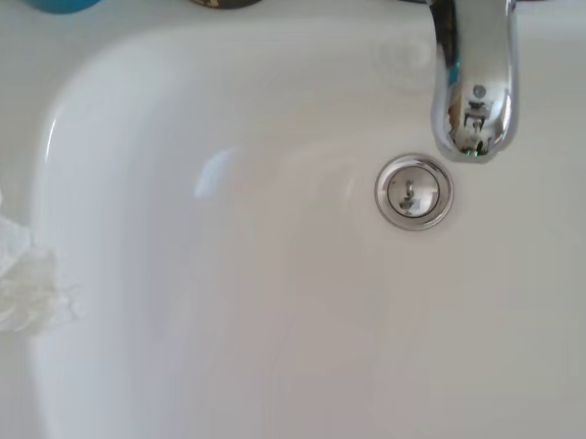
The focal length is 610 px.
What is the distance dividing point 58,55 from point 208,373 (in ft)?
0.578

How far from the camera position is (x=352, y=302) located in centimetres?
31.3

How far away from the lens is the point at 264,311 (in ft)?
1.030

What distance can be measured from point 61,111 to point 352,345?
18.7 centimetres

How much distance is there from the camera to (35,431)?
11.70 inches

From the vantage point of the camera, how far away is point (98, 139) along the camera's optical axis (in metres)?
0.311

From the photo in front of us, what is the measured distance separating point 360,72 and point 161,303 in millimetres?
155

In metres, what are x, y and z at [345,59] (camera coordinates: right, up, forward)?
(0.027, 0.082, 0.313)

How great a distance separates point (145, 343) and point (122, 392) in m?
0.026

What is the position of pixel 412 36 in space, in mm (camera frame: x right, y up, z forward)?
(60, 92, 310)

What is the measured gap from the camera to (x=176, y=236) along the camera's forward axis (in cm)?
31.5

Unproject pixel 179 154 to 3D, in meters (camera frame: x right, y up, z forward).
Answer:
(-0.058, 0.033, 0.316)

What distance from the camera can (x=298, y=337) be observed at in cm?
31.2

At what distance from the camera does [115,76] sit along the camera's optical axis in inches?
12.31

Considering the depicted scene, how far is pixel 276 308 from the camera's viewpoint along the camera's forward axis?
314 mm

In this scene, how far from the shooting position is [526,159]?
1.031 feet

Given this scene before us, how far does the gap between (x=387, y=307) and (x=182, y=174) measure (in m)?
0.125

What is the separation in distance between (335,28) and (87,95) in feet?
0.423
